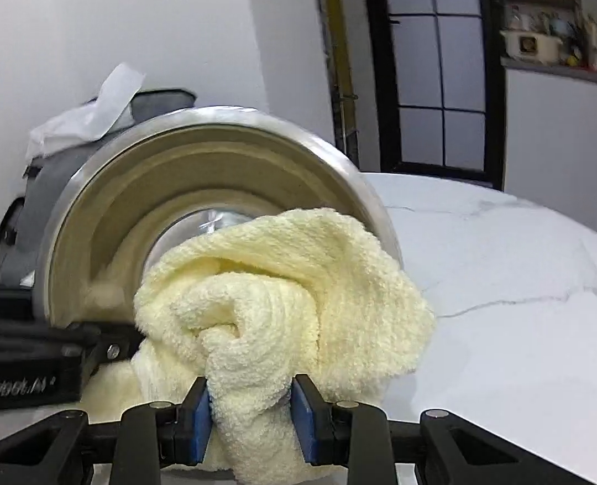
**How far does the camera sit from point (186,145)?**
14.5 cm.

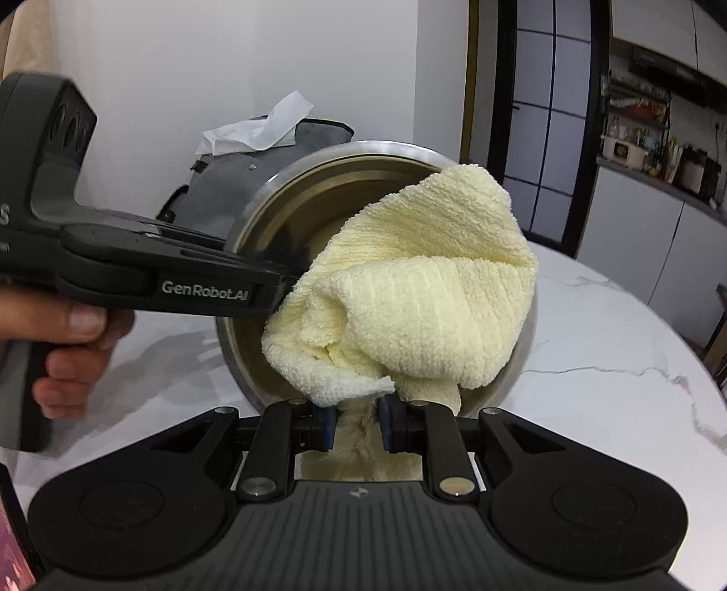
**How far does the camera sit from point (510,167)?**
195.5 cm.

